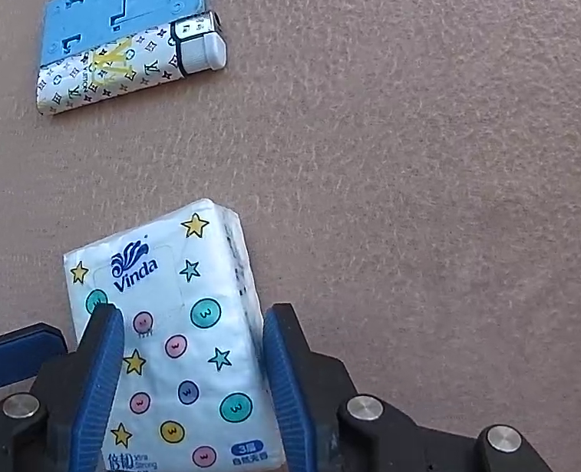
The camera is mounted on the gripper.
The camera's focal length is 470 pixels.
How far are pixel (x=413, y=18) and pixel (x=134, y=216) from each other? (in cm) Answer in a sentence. That's roughly 11.8 centimetres.
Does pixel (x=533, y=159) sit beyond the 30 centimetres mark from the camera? no
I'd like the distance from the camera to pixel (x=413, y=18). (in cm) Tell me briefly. Looks like 14.3 centimetres.
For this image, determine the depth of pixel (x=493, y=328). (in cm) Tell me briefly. 12.6 centimetres from the camera.
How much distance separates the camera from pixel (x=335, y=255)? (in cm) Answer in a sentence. Its depth is about 14.0 centimetres.
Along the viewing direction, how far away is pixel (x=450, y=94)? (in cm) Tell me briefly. Close to 13.7 centimetres.
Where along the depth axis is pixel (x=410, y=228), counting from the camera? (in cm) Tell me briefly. Looks like 13.6 centimetres.
